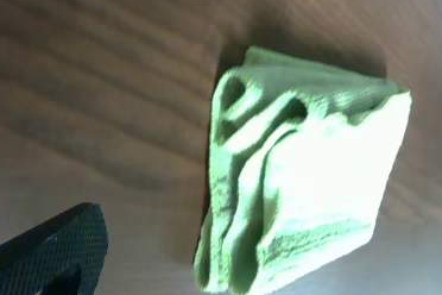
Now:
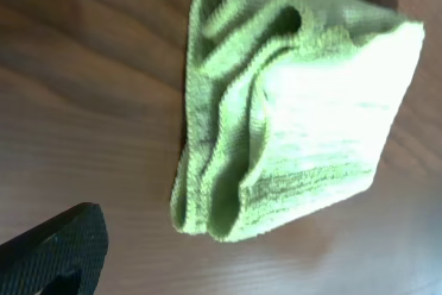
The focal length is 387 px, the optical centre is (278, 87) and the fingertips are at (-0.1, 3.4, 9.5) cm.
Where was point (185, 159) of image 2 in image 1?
[208, 225]
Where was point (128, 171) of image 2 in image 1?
[159, 238]
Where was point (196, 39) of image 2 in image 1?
[217, 121]
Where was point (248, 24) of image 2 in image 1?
[264, 112]
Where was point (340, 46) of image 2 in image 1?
[339, 127]
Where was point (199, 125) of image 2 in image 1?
[219, 194]
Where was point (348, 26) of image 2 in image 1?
[345, 108]
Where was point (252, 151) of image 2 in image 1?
[266, 216]
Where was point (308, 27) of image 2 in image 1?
[312, 115]
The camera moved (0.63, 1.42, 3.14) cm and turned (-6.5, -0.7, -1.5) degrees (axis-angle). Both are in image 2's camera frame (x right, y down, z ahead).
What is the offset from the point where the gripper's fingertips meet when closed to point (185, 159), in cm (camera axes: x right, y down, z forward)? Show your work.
Same point in image 1: (208, 225)
Lens distortion: small
With the camera's turn undone = (208, 225) rotated by (6.5, 0.7, 1.5) degrees = (212, 175)
Disparity in x = 212 − 185 = 27 px
Pixels from centre = 212 − 278 = -66 px
Depth = (focal length × move right − pixels from centre × move ahead) ÷ disparity = (387 × 0.63 − (-66) × 3.14) ÷ 27 = (243.81 − (-207.24)) ÷ 27 = 451.05 ÷ 27 = 16.7 cm
Right of the camera = (x − centre x) × depth ÷ focal length = (185 − 278) × 16.7 ÷ 387 = -4.0 cm
Down from the camera = (y − centre y) × depth ÷ focal length = (159 − 87) × 16.7 ÷ 387 = 3.1 cm
Offset = (right, down, depth) − fingertips = (-4.0, 3.1, 16.7) − (-0.1, 3.4, 9.5) = (-3.9, -0.3, 7.2) cm
Between the fingers? no
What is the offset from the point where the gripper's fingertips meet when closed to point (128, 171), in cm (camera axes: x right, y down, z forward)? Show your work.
Same point in image 1: (159, 238)
Lens distortion: small
With the camera's turn undone = (159, 238) rotated by (6.5, 0.7, 1.5) degrees = (165, 186)
Disparity in x = 165 − 128 = 37 px
Pixels from centre = 165 − 278 = -113 px
Depth = (focal length × move right − pixels from centre × move ahead) ÷ disparity = (387 × 0.63 − (-113) × 3.14) ÷ 37 = (243.81 − (-354.82)) ÷ 37 = 598.63 ÷ 37 = 16.2 cm
Right of the camera = (x − centre x) × depth ÷ focal length = (128 − 278) × 16.2 ÷ 387 = -6.3 cm
Down from the camera = (y − centre y) × depth ÷ focal length = (171 − 87) × 16.2 ÷ 387 = 3.5 cm
Offset = (right, down, depth) − fingertips = (-6.3, 3.5, 16.2) − (-0.1, 3.4, 9.5) = (-6.2, 0.1, 6.7) cm
Between the fingers? no
